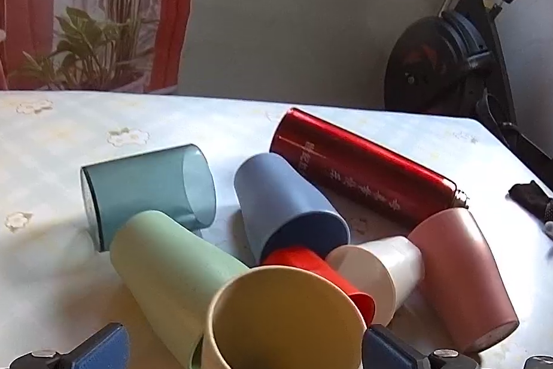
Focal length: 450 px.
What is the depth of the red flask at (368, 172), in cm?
44.3
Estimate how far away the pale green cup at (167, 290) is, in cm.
27.8
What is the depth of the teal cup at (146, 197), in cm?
33.6
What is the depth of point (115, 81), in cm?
105.8
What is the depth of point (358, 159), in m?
0.42
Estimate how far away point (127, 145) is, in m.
0.46
